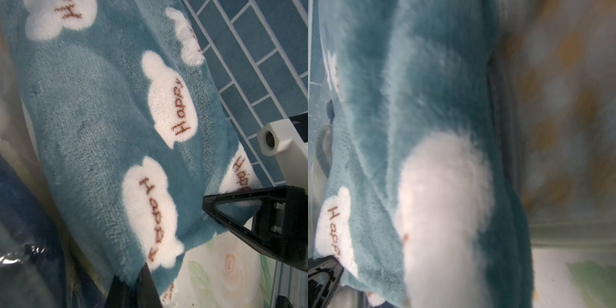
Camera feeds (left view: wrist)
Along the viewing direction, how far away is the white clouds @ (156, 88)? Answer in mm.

~155 mm

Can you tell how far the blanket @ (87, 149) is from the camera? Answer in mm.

~93 mm

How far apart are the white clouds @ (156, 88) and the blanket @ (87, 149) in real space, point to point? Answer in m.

~0.095 m

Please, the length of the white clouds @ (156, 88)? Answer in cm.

~8.3 cm

